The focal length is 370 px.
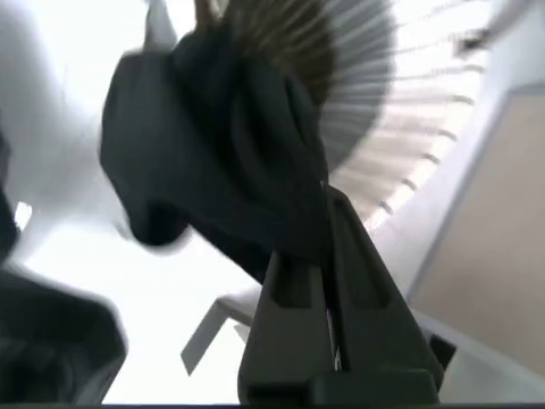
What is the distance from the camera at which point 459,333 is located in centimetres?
97.6

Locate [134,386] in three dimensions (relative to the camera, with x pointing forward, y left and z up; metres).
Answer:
(0.802, 0.298, -0.394)

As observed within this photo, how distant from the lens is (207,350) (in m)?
0.760

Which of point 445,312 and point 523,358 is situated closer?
point 523,358

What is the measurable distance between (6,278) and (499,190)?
1.168m

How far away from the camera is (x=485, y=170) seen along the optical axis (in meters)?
1.115

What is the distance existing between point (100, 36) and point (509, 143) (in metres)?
1.115

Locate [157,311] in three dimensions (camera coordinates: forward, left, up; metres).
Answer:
(0.797, 0.247, -0.230)

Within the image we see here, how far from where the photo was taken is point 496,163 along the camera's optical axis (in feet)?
3.602

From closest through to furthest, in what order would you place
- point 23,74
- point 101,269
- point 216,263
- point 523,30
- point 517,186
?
point 23,74
point 101,269
point 216,263
point 517,186
point 523,30

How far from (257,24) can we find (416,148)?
456 millimetres

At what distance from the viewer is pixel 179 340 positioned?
831 mm

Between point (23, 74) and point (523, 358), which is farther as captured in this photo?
point (523, 358)

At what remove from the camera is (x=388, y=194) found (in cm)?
43.5

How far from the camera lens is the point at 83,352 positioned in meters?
0.278

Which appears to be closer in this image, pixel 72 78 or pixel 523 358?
pixel 72 78

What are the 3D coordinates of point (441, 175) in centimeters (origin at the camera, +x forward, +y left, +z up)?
(112.3, -52.0, 8.9)

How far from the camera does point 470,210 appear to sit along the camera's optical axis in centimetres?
109.6

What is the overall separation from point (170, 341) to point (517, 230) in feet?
3.061

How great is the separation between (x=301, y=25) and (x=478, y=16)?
0.353m

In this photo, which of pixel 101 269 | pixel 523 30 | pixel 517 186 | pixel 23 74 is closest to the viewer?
pixel 23 74

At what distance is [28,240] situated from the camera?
2.202 feet

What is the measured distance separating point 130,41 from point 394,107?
0.490 meters
